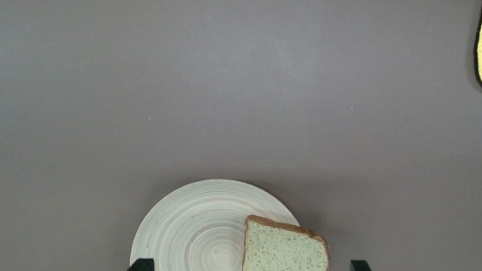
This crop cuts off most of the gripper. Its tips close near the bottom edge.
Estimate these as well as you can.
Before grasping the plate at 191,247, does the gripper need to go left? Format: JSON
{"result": true}
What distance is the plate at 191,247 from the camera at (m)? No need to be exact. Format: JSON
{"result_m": 0.57}
